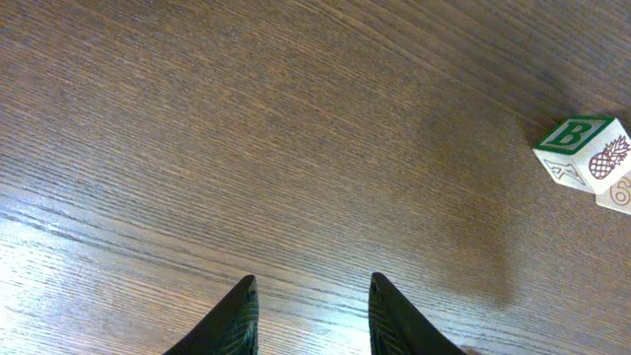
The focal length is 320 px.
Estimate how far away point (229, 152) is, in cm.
17.7
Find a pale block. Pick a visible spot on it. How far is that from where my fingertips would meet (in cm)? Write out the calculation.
Where the fingertips would meet: pixel (313, 291), depth ≈ 9.5 cm
Pale block: pixel (584, 151), depth ≈ 16.8 cm
Ahead = object depth - fingertip depth = 16.8 - 9.5 = 7.3 cm
Right of the fingertips ≈ 14.3 cm
Down from the fingertips ≈ -4.8 cm
Straight-line distance = √(ahead² + right² + down²) = √(7.3² + 14.3² + (-4.8)²) = 16.8 cm
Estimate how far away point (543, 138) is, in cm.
19.6
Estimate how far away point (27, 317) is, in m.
0.184
